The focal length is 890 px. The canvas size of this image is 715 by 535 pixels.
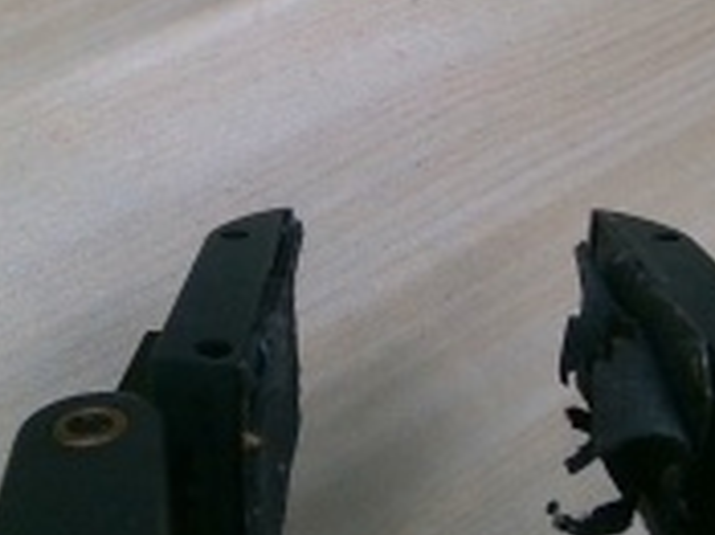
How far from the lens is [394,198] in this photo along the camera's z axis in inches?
5.68

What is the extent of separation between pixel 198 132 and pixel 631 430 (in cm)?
8.9

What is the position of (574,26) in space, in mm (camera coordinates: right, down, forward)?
(41, -45, 165)

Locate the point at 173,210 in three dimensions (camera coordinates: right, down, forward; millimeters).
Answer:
(-28, -9, 137)

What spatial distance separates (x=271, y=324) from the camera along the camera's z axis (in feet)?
0.281

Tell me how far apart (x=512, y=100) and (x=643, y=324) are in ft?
0.251

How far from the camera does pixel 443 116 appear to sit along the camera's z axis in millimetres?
152

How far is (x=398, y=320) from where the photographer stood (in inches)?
5.36

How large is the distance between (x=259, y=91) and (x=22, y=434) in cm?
9.0

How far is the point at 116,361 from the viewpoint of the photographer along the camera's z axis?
0.416 feet

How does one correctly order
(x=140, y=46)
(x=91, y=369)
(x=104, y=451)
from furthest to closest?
(x=140, y=46) → (x=91, y=369) → (x=104, y=451)

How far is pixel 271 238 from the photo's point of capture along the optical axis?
0.094 m

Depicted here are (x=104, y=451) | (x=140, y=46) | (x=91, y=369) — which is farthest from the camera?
(x=140, y=46)

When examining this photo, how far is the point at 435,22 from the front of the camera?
0.523 ft

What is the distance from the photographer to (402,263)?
14.0 centimetres

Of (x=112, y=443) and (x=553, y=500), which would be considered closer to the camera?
(x=112, y=443)

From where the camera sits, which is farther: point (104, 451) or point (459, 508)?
point (459, 508)

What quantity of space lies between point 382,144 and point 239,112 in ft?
0.080

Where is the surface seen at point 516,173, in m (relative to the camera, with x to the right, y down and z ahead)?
(0.027, -0.016, 0.150)

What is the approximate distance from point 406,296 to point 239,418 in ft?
0.219

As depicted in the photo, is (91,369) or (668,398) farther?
(91,369)

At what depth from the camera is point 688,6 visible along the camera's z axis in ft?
0.563
